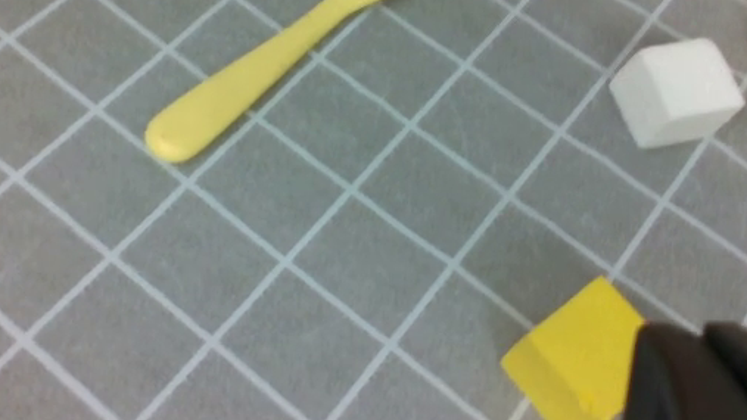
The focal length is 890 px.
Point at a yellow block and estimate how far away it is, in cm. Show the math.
Pixel: (570, 363)
Edge pixels: (533, 406), (641, 319)
Apparent size = sqrt((641 - 533)^2 + (406 - 319)^2) = 139 px
Real size: about 5.2 cm
Depth = focal length * real size / apparent size = 890 * 5.2 / 139 = 33.3 cm
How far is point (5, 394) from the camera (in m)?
0.320
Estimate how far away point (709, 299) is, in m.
0.370
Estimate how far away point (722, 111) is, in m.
0.382
